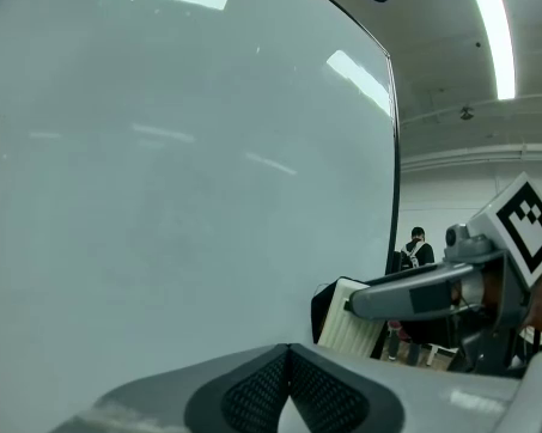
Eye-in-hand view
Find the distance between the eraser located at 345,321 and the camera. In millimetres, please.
125 millimetres
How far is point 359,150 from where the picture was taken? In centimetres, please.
26.1 centimetres
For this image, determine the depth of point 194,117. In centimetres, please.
15.4 centimetres
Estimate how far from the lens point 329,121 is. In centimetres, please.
23.4 centimetres
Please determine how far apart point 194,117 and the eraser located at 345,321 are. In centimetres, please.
22.2 centimetres
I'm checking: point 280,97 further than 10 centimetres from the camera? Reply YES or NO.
YES
